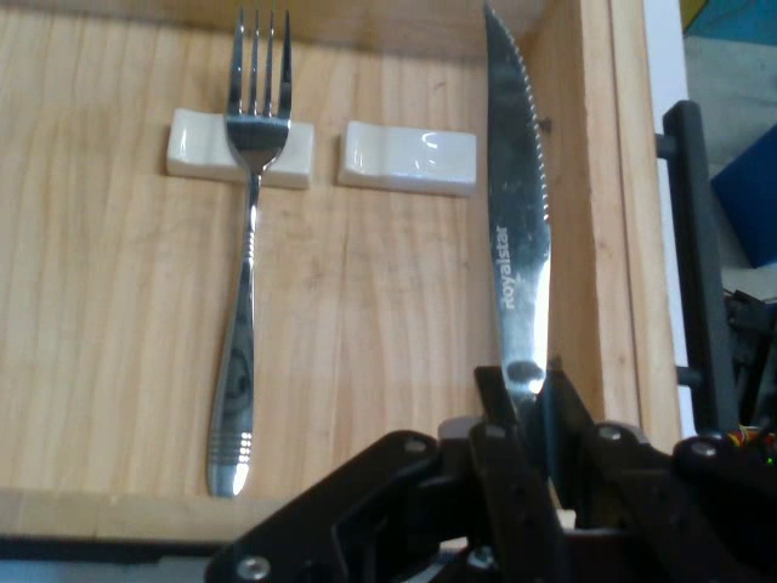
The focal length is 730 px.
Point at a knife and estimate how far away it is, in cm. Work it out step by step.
Pixel: (519, 227)
Edge pixels: (489, 212), (547, 208)
Apparent size = sqrt((547 - 489)^2 + (212 - 208)^2) = 58 px
Actual size ≈ 1.4 cm
Distance from the camera = focal length * actual size / apparent size = 730 * 1.4 / 58 = 17.6 cm
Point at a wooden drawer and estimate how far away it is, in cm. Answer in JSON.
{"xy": [376, 330], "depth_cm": 38.6}
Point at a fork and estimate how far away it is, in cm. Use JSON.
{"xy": [257, 132], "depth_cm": 38.5}
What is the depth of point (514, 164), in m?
0.187
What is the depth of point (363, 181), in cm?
40.2
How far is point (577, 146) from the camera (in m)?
0.346
